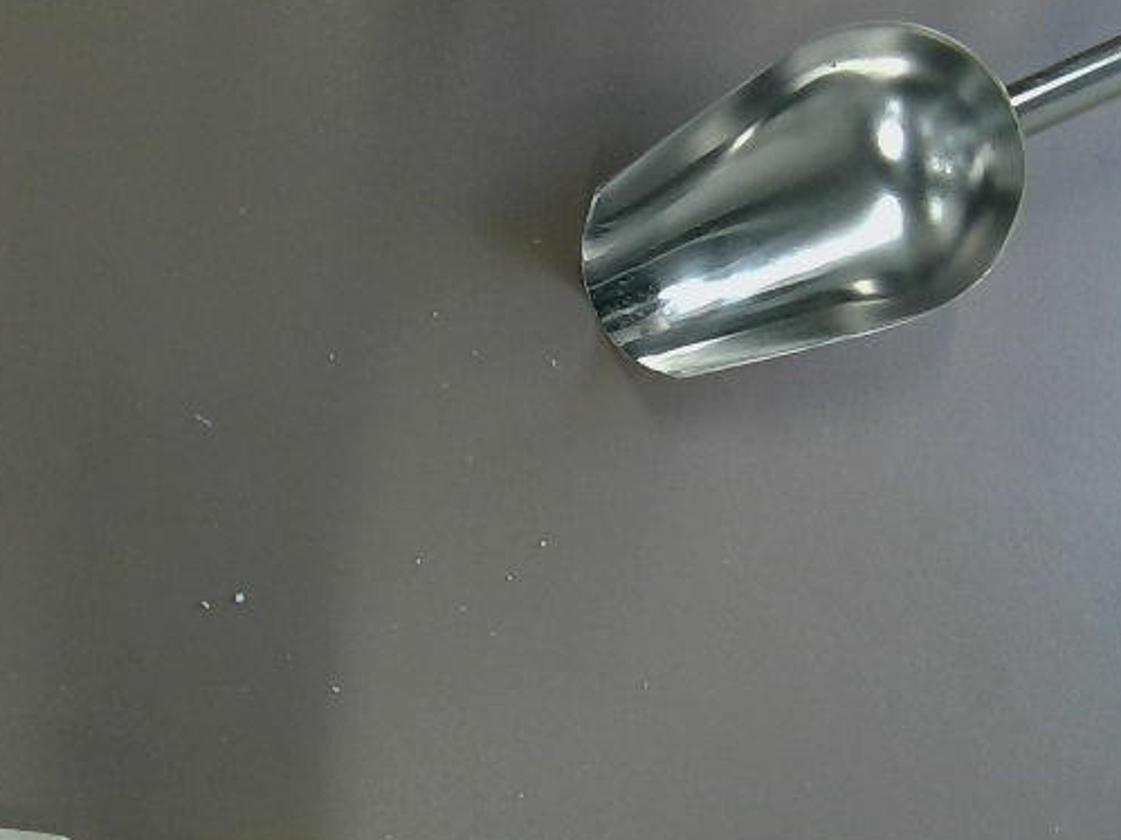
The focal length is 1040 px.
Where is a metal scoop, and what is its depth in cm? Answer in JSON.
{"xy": [843, 192], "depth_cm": 35.2}
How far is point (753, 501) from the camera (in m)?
0.375
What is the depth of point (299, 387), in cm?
35.3
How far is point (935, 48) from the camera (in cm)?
34.0
